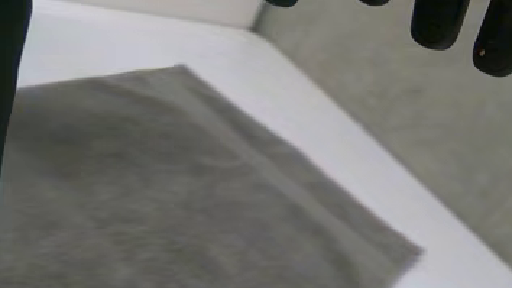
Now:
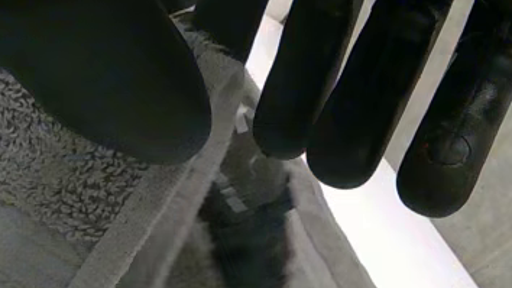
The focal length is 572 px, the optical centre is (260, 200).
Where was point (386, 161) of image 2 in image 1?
[379, 144]
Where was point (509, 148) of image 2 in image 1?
[491, 108]
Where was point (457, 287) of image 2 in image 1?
[466, 257]
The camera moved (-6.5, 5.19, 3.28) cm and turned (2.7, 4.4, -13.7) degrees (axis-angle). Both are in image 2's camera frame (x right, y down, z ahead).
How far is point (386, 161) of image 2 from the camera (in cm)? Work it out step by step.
Same point in image 1: (379, 144)
Lens distortion: small
Without the rotation = (379, 144) rotated by (-2.7, -4.4, 13.7) degrees = (340, 196)
Shift in x = 340 - 386 = -46 px
Pixels from centre = 340 - 260 = 80 px
Depth = (focal length * move right - pixels from centre * move ahead) / shift = (572 * (-6.5) - 80 * 3.28) / (-46) = (-3718 - 262.4) / (-46) = -3980.4 / (-46) = 86.5 cm
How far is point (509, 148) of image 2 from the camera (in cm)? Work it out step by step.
Same point in image 1: (491, 108)
Lens distortion: small
Without the rotation = (491, 108) rotated by (-2.7, -4.4, 13.7) degrees = (452, 188)
Shift in x = 452 - 509 = -57 px
Pixels from centre = 452 - 260 = 192 px
Depth = (focal length * move right - pixels from centre * move ahead) / shift = (572 * (-6.5) - 192 * 3.28) / (-57) = (-3718 - 629.76) / (-57) = -4347.76 / (-57) = 76.3 cm
